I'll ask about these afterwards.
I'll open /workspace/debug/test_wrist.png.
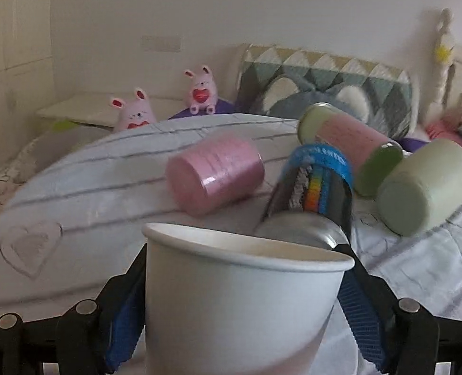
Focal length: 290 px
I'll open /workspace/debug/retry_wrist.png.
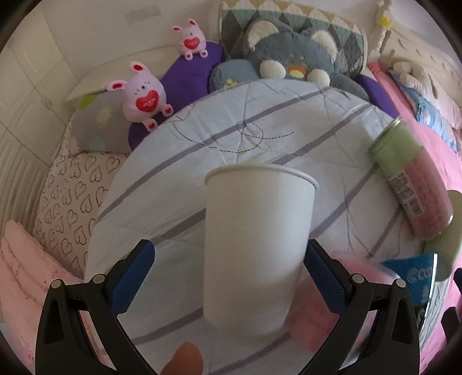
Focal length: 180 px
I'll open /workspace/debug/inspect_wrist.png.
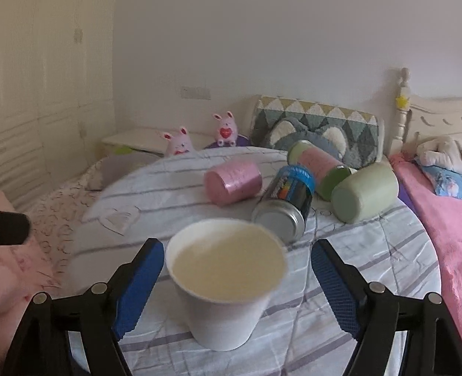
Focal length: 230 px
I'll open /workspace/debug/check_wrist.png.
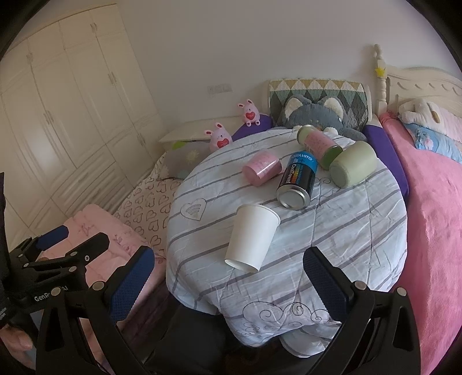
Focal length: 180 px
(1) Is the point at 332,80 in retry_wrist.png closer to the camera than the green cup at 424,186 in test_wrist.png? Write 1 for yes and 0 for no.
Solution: 0
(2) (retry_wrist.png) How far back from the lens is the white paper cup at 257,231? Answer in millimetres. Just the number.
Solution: 80
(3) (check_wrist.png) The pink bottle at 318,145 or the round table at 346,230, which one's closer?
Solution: round table
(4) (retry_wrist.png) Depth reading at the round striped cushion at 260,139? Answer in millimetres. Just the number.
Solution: 173
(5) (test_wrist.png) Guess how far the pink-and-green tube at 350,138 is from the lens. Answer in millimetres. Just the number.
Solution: 284
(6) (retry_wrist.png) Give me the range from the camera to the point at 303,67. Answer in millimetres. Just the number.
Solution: 496
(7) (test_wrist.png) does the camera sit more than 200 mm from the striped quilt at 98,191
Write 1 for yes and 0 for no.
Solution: 1
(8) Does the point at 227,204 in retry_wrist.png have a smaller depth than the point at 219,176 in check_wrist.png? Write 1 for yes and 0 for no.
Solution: 1
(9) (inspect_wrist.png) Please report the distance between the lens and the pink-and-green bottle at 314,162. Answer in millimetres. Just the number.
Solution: 363
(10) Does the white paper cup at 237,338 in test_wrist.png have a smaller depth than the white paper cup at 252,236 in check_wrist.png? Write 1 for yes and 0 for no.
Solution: 1
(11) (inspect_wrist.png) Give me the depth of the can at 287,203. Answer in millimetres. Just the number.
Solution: 240
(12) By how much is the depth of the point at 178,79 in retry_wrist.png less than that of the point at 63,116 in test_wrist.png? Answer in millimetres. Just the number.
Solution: 820
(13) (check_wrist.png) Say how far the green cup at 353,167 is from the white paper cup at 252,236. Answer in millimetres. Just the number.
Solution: 245
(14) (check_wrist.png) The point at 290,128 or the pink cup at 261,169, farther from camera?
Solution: point at 290,128
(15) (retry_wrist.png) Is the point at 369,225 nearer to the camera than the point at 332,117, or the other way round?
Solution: point at 369,225
